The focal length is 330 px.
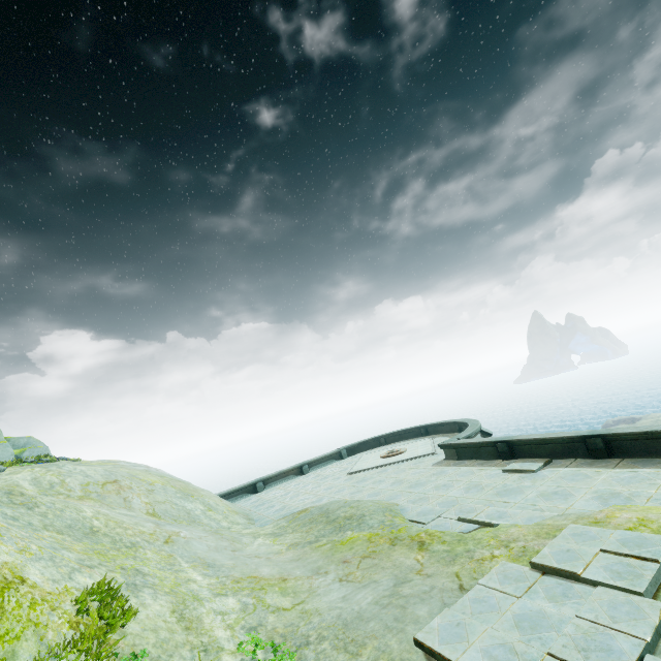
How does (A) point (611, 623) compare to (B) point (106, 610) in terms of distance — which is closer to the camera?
(A) point (611, 623)

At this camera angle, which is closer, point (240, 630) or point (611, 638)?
point (611, 638)

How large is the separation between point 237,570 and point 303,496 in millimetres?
11055

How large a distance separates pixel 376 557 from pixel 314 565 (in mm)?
1655

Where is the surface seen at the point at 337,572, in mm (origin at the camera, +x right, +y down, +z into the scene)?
(159, 5728, 7816)

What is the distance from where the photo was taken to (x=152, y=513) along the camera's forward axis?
13.2 meters

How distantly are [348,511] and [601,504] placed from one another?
7.61 meters

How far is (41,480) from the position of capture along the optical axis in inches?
480

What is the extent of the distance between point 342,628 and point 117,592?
408cm

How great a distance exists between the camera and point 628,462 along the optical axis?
10844 mm

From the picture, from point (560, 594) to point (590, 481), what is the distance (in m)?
6.93

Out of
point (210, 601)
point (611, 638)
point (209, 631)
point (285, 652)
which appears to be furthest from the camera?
point (210, 601)

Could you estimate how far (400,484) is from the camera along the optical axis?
15.6 meters

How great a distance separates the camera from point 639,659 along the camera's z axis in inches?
146

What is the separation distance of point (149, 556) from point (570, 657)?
840cm

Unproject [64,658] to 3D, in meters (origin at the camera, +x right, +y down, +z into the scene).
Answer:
(-3.54, 4.36, 4.39)

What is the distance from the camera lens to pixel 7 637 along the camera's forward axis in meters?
4.43

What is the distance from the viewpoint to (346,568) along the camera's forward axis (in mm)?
7906

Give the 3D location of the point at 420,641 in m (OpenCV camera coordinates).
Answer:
(1.32, 4.55, 4.83)

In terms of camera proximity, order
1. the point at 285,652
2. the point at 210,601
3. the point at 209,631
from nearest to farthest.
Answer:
the point at 285,652 → the point at 209,631 → the point at 210,601

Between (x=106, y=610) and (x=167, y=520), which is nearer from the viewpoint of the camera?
(x=106, y=610)

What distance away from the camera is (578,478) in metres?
10.7

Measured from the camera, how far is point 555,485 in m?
10.6
